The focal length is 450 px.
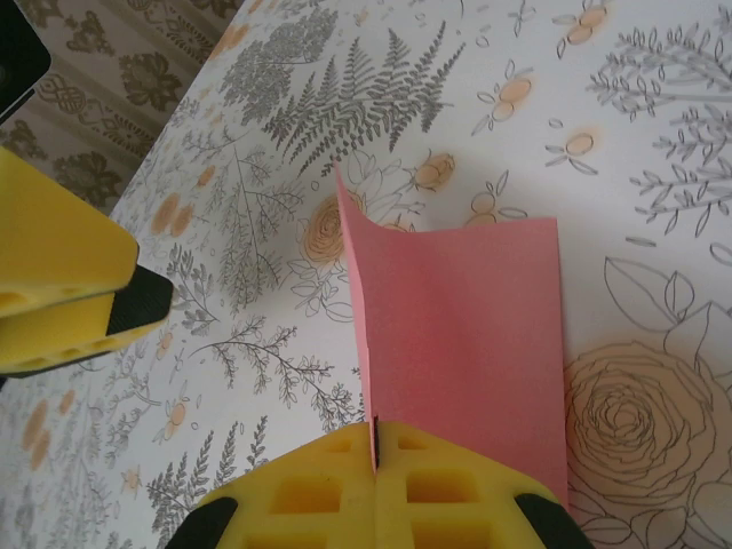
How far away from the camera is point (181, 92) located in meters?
0.555

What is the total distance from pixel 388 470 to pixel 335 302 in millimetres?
127

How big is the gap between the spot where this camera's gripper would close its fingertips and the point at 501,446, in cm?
4.7

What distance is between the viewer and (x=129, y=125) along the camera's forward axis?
535mm

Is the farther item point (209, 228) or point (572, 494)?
point (209, 228)

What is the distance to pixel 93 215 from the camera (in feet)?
0.378

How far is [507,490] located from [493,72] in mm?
176

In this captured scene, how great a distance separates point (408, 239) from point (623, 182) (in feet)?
0.232

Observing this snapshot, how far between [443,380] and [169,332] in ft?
0.676

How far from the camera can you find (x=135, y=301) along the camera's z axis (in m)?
0.159

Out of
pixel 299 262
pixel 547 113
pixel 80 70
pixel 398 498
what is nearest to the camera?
pixel 398 498

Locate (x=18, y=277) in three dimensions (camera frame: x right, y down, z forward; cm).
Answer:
(-7.9, 0.1, 10.0)

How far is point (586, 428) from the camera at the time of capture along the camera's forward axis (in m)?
0.114

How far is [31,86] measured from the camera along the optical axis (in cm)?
17.5

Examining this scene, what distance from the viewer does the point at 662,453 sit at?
102 mm

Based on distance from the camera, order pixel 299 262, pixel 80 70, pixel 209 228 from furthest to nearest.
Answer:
pixel 80 70, pixel 209 228, pixel 299 262

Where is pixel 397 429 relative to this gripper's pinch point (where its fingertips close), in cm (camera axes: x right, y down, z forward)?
(0.4, -0.6, -0.8)

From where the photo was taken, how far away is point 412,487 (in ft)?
0.227

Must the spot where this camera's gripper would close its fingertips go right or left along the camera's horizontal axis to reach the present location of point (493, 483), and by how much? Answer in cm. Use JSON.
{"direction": "right", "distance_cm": 1.7}

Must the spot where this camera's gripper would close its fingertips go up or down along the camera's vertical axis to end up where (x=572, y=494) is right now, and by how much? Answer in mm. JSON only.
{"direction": "down", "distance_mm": 19}

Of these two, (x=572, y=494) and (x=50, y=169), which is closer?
(x=572, y=494)

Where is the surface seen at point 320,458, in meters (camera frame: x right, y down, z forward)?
(-0.008, 0.031, 0.074)

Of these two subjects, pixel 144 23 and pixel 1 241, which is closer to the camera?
pixel 1 241

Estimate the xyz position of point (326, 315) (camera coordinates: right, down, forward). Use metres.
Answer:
(-0.019, 0.018, 0.194)

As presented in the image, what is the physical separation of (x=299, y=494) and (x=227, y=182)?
0.279 meters

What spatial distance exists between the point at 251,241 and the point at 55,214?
15.3cm

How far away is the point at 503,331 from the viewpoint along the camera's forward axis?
0.135 m
